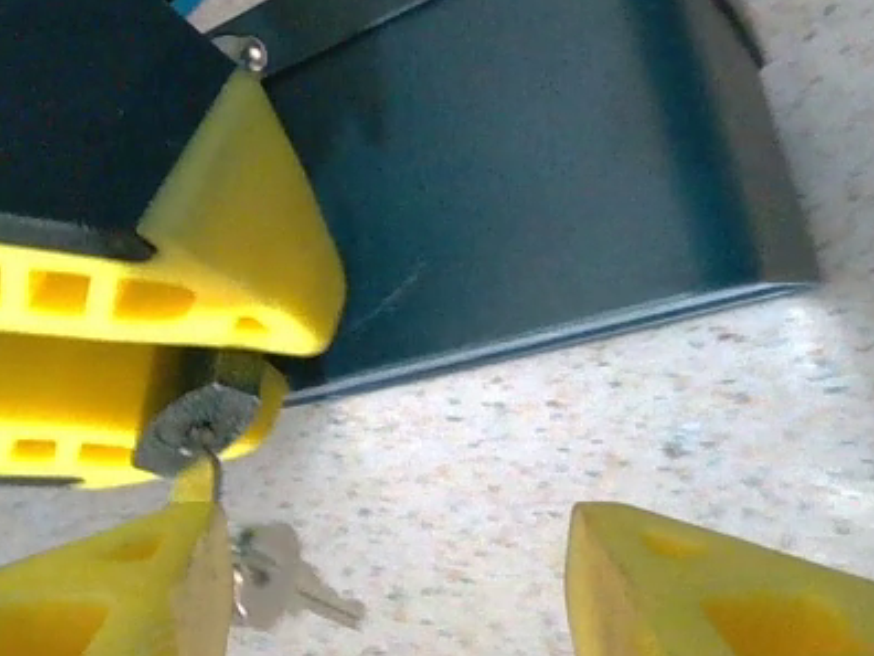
Input: Tell me how to nudge the arm so it's aiming right at the dark blue box at (535, 175).
Output: right by 22 millimetres and up by 20 millimetres
Input: How far ahead of the fingertips is the dark blue box at (535, 175), measured along the gripper's pointing direction?
Output: 57 millimetres
